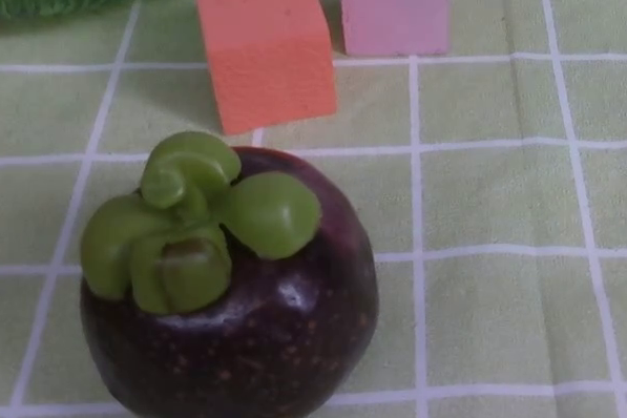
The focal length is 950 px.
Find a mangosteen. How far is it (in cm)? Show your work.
Position in the image: (227, 253)
Endpoints: (82, 280), (376, 280)
Size in pixels = 376 - 82 = 294 px
Actual size: about 6.3 cm
Depth = focal length * actual size / size in pixels = 950 * 6.3 / 294 = 20.4 cm
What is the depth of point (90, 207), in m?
0.27
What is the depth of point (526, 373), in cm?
23.4
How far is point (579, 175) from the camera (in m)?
0.28
